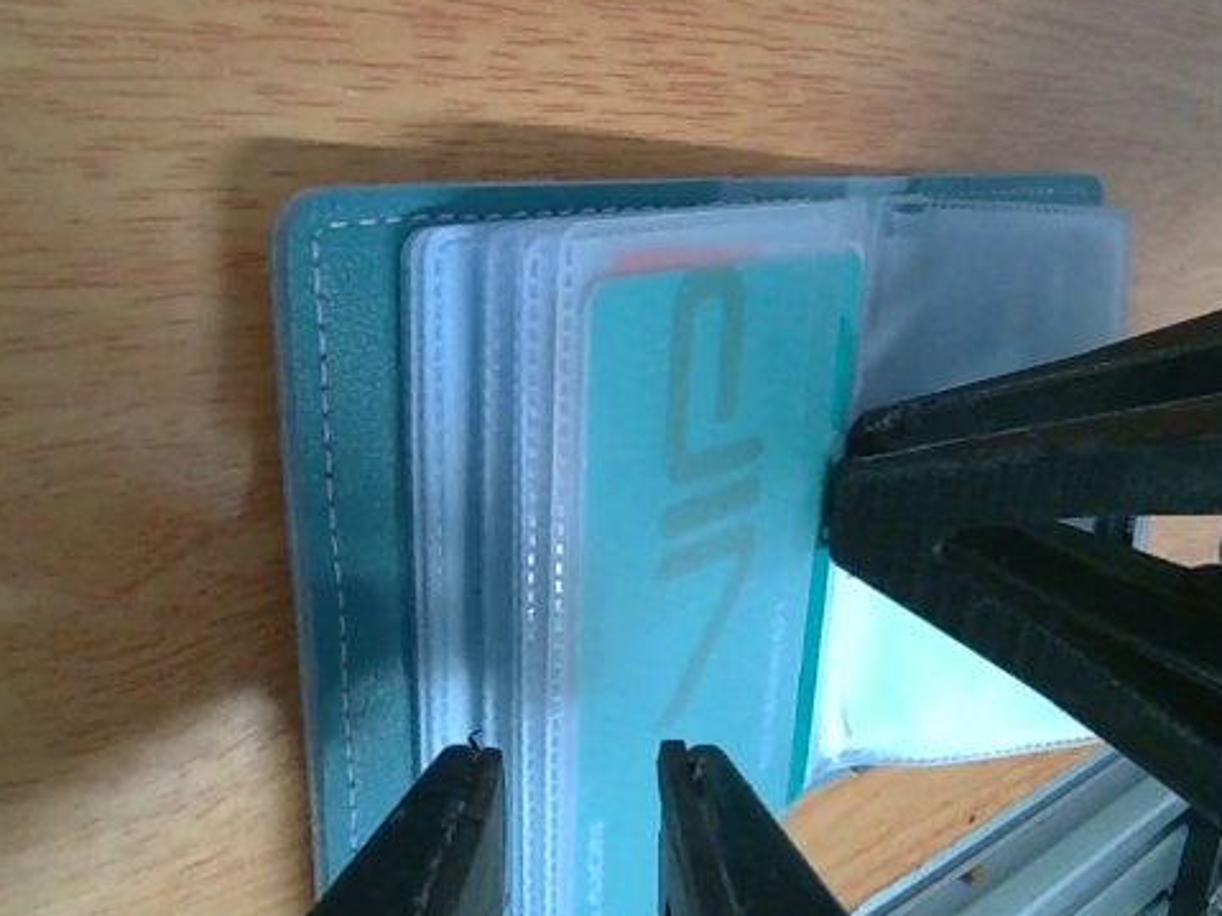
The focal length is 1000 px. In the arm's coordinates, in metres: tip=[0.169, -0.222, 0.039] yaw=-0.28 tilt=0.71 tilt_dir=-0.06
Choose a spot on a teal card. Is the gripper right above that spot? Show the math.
Teal card: pixel (718, 366)
Going straight down, the gripper lands at: (486, 724)
Error right in the image ≈ 0.033 m
Error up in the image ≈ 0.034 m
Image right, in the arm's axes = (cos(yaw), sin(yaw)) = (cos(-0.28), sin(-0.28)) = (0.961, -0.276)
Image up, in the arm's axes = (-sin(yaw), cos(yaw)) = (0.276, 0.961)
Move = error right · image right + error up · image up = 0.033 · (0.961, -0.276) + 0.034 · (0.276, 0.961) = (0.041, 0.024) m
Goal = tip + move = (0.169, -0.222) + (0.041, 0.024) = (0.210, -0.198) m
Distance to move = √(0.041² + 0.024²) = 0.048 m
Lined up (within 0.02 m)? 0.048 ≥ 0.02, so no
